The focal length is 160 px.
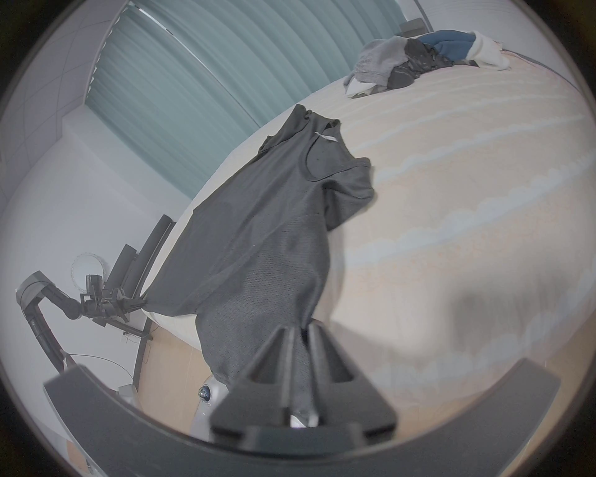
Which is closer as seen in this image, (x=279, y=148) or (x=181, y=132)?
(x=279, y=148)

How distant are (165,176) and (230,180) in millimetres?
2436

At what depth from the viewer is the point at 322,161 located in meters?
0.199

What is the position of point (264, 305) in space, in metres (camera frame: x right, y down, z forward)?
(-0.030, 0.059, 0.136)

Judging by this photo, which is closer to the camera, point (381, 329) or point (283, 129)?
point (381, 329)

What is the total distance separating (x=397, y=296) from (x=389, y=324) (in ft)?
0.053

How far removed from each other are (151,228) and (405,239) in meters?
2.625

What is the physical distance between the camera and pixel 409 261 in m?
0.084

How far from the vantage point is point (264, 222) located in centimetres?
20.4

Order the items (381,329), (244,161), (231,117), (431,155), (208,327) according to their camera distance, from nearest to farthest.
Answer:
(381,329)
(431,155)
(208,327)
(244,161)
(231,117)

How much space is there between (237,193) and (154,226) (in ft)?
7.577

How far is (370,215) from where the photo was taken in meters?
0.119

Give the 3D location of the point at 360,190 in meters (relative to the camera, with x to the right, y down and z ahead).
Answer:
(0.053, -0.041, 0.129)

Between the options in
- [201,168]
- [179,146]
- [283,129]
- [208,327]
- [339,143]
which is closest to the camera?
[208,327]

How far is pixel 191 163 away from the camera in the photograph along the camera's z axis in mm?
1773

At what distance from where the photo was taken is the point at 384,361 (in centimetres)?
6.6

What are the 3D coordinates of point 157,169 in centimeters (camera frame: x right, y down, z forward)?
(-206.5, -101.5, 177.6)

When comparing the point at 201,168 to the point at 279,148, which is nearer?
the point at 279,148

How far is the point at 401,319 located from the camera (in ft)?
0.235

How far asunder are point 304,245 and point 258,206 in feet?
0.374

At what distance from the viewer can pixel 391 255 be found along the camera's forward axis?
93 mm

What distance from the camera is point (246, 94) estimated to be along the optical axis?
44.41 inches
